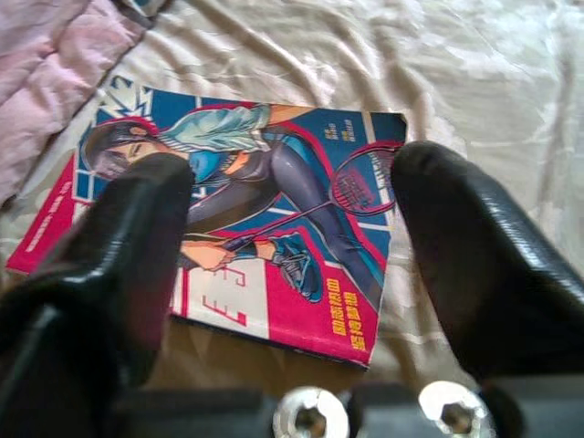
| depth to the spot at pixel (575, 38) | 29 cm |
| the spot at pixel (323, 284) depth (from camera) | 19 cm |
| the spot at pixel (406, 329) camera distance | 19 cm |
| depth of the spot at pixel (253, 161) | 23 cm |
